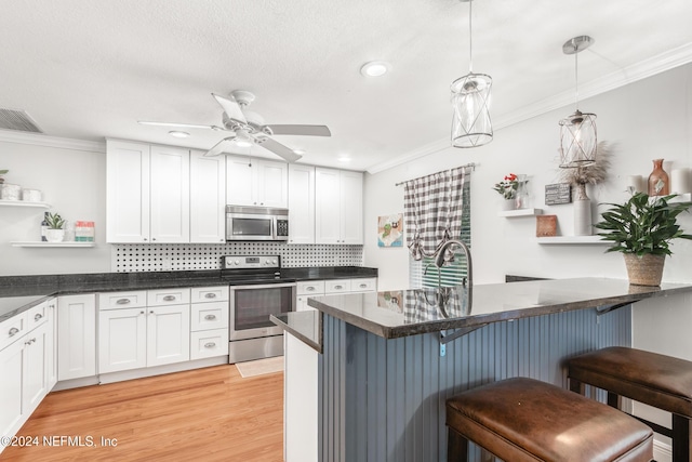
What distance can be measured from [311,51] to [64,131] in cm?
293

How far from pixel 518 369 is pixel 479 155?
2.18m

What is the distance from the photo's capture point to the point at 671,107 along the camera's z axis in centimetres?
206

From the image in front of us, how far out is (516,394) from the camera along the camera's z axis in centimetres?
127

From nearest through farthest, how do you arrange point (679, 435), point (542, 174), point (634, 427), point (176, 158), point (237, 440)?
point (634, 427), point (679, 435), point (237, 440), point (542, 174), point (176, 158)

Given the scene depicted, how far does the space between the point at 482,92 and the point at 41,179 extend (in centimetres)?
431

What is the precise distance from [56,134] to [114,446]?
303 cm

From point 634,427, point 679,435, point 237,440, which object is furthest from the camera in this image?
point 237,440

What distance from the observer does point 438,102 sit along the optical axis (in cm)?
271

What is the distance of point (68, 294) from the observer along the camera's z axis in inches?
122

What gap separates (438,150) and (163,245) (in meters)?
3.33

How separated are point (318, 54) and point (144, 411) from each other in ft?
9.73

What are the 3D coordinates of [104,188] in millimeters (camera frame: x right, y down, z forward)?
(-2703, -472, 3836)

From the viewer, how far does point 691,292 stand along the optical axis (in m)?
1.94

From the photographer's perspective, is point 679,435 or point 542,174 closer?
point 679,435

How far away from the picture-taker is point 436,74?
2258mm

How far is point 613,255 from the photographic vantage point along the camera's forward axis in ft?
7.49

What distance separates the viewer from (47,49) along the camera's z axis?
1.95 meters

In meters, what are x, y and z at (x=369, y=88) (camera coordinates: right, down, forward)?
(0.17, -1.02, 2.46)

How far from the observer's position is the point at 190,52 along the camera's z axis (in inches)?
78.4

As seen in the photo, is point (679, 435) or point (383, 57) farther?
point (383, 57)

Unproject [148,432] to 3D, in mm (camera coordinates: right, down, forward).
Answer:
(-1400, 1427, 2434)

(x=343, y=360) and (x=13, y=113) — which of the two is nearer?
(x=343, y=360)
